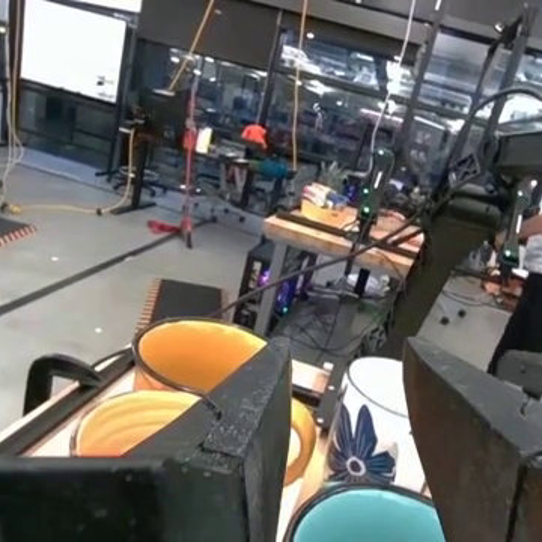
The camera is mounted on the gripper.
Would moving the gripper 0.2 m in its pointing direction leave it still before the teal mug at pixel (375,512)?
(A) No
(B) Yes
(A)
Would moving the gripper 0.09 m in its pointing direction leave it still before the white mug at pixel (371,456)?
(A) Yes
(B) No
(A)
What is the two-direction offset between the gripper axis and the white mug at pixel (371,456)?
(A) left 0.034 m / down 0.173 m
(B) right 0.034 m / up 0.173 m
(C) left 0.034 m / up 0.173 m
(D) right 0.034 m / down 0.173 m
(D)
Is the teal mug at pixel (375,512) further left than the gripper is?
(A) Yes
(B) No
(B)
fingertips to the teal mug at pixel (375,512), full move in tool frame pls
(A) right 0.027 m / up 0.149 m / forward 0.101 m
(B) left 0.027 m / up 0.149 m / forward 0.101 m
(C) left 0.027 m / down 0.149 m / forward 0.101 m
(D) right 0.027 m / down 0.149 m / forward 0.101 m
(D)
